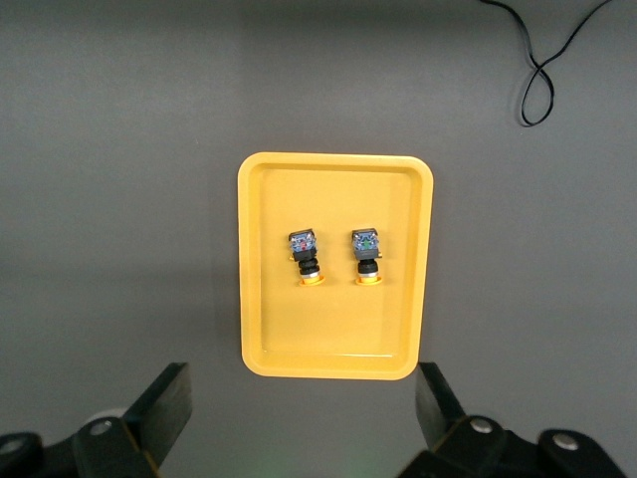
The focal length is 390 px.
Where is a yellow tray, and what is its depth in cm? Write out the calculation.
Location: (334, 329)
Edge pixels: (329, 378), (336, 155)
Size in pixels = √((336 - 329)² + (378 - 155)²) = 223 px
Real size ≈ 33.2 cm
Depth = focal length · real size / size in pixels = 390 · 33.2 / 223 = 58.1 cm
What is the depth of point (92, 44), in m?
0.516
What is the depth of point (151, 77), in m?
0.523
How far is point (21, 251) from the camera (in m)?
0.582
